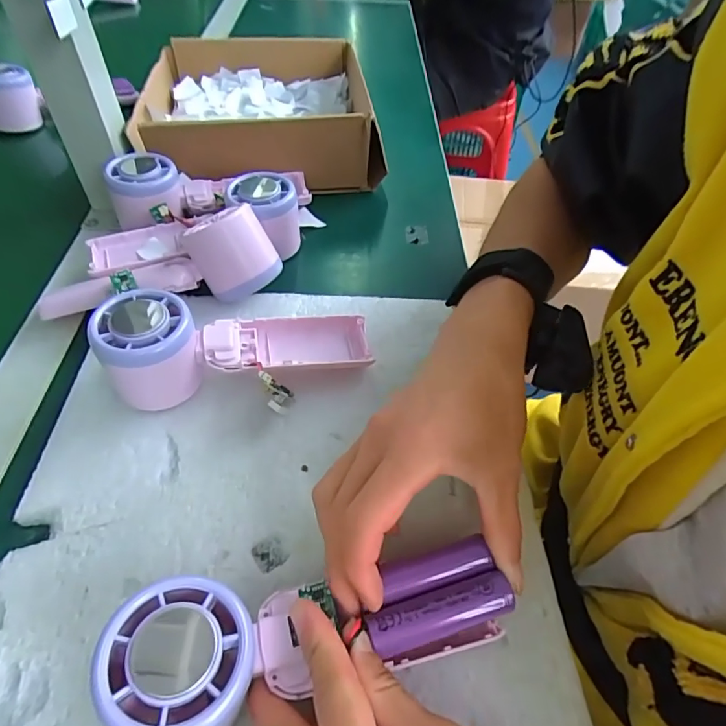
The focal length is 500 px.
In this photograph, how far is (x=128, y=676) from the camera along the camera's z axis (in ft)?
0.573

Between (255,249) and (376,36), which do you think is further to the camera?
(376,36)

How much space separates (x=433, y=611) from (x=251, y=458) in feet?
0.436

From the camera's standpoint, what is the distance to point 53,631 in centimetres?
22.9

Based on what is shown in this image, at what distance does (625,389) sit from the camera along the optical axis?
10.23 inches

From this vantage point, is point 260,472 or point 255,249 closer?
point 260,472

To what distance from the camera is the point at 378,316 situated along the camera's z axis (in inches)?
14.56

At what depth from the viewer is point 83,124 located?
15.83 inches

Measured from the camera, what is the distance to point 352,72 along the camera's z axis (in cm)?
55.8

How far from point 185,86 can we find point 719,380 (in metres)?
0.577

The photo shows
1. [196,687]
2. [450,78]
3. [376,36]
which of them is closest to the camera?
[196,687]

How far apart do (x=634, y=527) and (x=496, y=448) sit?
0.296ft

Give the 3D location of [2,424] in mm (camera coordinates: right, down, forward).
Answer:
(-227, 39, 313)

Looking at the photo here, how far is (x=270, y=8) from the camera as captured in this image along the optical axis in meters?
0.846

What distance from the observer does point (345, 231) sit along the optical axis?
1.512ft

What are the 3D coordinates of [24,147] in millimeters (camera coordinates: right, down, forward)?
(-371, -237, 546)

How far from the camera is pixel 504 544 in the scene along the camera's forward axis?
0.745ft

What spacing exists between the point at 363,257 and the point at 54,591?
0.320 m

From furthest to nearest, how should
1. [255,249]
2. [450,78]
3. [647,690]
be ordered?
[450,78] > [255,249] > [647,690]

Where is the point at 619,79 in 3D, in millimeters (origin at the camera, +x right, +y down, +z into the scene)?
(153, -170, 298)

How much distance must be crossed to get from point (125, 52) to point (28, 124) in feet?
1.725

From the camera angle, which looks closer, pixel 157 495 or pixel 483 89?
pixel 157 495
